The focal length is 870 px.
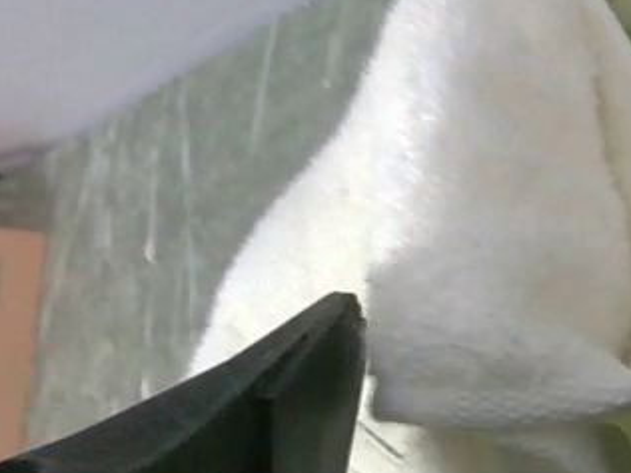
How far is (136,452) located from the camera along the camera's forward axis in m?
0.09

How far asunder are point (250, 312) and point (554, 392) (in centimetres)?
12.4

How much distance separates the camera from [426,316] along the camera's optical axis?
111 millimetres

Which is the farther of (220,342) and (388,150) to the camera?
(220,342)

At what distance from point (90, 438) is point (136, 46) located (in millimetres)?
393

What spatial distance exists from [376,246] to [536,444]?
35mm

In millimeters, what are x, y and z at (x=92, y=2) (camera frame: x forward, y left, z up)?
(418, 95, 104)

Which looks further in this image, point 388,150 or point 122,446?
point 388,150

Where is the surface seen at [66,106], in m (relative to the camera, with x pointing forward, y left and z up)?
(0.573, 0.144, 0.079)

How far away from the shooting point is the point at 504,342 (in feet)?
0.34

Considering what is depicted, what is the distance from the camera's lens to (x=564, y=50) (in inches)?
5.12

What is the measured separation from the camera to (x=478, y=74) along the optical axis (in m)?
0.13

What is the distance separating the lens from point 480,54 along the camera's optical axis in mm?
130

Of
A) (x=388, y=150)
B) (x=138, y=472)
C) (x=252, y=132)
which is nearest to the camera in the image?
(x=138, y=472)

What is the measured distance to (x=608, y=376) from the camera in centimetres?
10.0

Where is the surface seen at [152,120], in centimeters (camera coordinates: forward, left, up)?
(51.4, 8.5, 6.4)

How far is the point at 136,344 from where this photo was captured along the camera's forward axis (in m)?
0.50

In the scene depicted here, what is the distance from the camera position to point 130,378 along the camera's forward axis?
50.4 centimetres

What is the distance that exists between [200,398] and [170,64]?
15.80 inches

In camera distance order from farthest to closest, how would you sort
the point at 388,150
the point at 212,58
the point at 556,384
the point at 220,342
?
the point at 212,58
the point at 220,342
the point at 388,150
the point at 556,384

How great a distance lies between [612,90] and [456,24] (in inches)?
1.05

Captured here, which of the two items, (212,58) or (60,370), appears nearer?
(212,58)

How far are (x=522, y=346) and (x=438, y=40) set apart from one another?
5.3 cm
